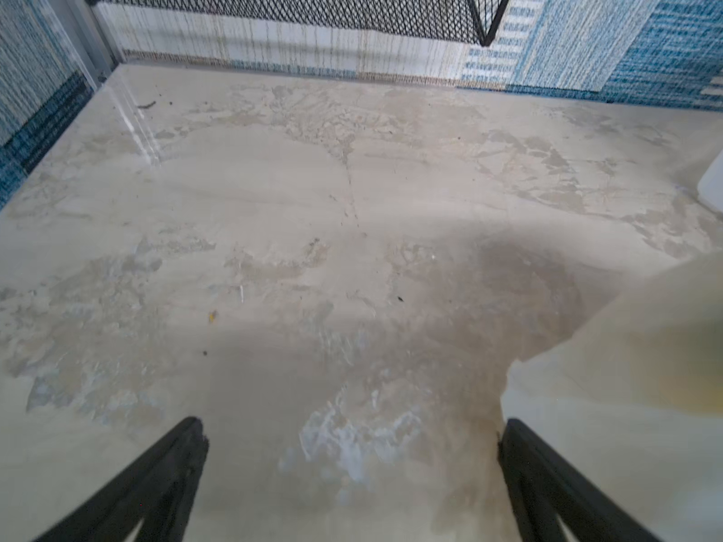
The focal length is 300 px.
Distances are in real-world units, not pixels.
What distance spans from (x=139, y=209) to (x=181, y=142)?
80 millimetres

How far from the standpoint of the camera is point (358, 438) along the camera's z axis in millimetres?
164

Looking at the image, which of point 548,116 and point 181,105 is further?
point 548,116

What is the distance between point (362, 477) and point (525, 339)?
0.13 metres

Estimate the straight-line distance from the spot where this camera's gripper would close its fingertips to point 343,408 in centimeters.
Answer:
7.9

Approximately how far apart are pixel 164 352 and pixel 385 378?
0.13 metres

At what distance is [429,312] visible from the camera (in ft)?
0.68

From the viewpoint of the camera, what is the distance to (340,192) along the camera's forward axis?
0.845 feet

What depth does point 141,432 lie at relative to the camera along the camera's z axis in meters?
0.15

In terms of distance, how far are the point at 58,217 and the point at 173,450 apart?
230 millimetres

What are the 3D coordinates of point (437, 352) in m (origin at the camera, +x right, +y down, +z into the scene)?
(0.047, 0.048, 0.194)

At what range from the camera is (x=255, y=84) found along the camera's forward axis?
32.8cm

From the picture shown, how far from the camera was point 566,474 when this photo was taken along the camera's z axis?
73mm

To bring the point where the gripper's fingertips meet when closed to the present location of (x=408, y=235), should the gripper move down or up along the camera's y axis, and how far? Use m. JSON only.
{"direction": "up", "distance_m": 0.075}

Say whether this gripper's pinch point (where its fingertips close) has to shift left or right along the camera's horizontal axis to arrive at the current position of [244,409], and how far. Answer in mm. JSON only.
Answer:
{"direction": "left", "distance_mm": 62}

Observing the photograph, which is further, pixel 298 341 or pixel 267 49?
pixel 267 49

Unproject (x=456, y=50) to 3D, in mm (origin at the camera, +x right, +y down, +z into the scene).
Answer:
(117, -255, 370)

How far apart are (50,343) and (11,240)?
0.294ft

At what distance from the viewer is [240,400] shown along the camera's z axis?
0.17m

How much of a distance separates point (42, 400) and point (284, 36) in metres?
0.38

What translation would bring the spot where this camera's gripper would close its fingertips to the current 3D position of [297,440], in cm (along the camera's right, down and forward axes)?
(-3.2, 3.5, 6.4)

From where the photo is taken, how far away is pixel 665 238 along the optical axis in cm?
27.1

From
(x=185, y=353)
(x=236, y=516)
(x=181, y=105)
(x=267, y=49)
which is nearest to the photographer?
(x=236, y=516)

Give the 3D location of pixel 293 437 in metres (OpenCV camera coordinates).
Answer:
(-0.036, 0.082, 0.161)

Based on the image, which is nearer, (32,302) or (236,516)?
(236,516)

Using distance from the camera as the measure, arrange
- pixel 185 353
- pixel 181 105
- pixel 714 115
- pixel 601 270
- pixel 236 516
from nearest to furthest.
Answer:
1. pixel 236 516
2. pixel 185 353
3. pixel 601 270
4. pixel 181 105
5. pixel 714 115

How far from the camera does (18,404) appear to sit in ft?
0.51
